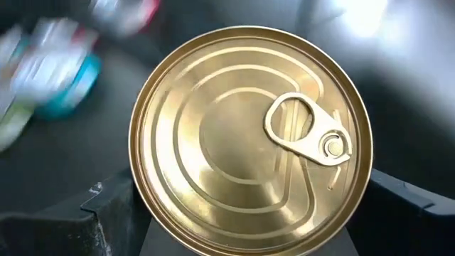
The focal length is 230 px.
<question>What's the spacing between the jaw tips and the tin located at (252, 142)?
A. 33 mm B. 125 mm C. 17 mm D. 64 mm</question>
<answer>A.</answer>
